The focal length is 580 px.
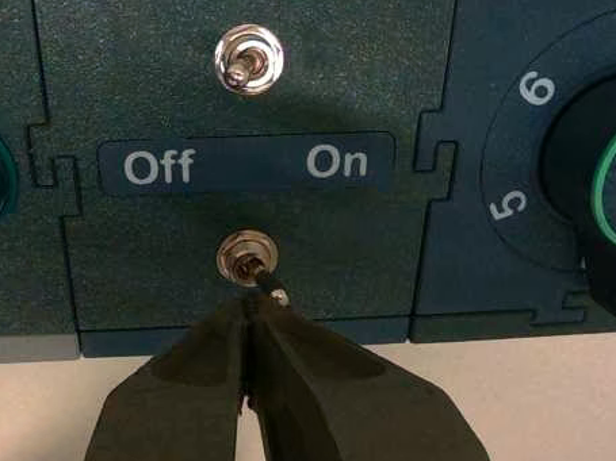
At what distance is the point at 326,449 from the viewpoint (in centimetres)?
7.8

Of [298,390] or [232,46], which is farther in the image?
[232,46]

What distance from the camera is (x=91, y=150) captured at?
138mm

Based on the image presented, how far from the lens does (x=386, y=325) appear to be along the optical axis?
0.591 feet

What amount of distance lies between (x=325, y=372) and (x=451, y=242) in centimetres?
8.8

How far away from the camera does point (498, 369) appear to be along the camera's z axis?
12.41 inches

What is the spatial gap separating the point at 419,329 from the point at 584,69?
0.083 m

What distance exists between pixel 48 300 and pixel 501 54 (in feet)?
0.446

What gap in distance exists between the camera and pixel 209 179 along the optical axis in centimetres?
14.8

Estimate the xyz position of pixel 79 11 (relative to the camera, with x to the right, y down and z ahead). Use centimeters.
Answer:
(-5.2, -5.1, 12.4)

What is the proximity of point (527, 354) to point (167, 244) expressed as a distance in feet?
0.741

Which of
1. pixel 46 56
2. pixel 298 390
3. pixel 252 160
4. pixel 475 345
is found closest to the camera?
pixel 298 390

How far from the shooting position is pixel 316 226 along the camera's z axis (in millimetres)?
161

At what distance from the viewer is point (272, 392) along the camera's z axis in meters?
0.113

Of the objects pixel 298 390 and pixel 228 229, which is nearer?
pixel 298 390

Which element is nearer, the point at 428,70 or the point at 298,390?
the point at 298,390

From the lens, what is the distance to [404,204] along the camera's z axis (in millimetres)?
164

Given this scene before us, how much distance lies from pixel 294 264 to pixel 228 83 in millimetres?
55

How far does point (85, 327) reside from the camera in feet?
0.523

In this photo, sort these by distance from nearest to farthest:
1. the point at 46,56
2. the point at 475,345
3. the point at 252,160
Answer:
1. the point at 46,56
2. the point at 252,160
3. the point at 475,345

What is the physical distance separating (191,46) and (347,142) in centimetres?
4.7

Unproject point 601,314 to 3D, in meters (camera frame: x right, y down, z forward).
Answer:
(0.088, 0.025, 0.194)

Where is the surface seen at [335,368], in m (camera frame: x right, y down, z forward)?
(0.004, 0.022, 0.096)
